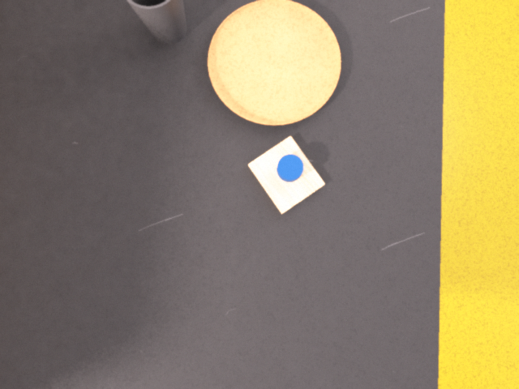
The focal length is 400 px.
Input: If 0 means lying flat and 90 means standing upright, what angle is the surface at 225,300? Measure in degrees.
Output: 0
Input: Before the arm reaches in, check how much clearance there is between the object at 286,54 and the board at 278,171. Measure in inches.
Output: 0.7
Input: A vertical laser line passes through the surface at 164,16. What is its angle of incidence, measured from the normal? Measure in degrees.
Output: 84
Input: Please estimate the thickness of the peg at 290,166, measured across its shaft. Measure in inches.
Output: 1.4
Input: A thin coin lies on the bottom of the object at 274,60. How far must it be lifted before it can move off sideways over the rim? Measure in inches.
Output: 0.4
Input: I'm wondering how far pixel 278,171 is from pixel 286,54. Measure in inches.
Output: 6.9
